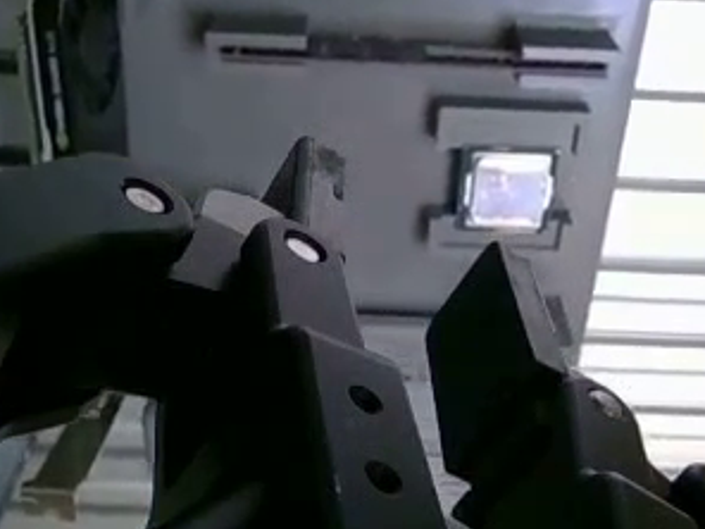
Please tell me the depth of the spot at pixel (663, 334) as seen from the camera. 42.3 centimeters
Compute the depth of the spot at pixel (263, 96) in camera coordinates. 35.6 centimeters
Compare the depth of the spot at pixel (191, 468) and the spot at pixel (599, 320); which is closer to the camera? The spot at pixel (191, 468)
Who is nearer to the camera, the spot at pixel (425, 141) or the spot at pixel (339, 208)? The spot at pixel (339, 208)
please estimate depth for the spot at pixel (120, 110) 32.6 centimeters
